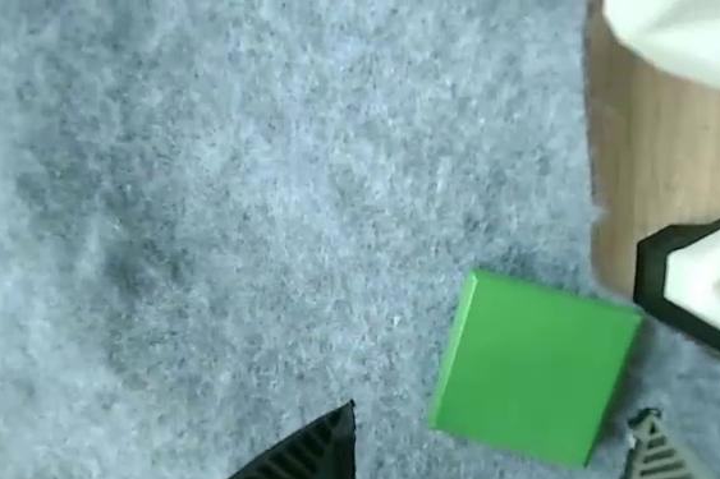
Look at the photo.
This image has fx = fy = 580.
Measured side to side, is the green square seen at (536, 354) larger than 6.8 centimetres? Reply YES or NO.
NO

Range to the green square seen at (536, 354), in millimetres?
118

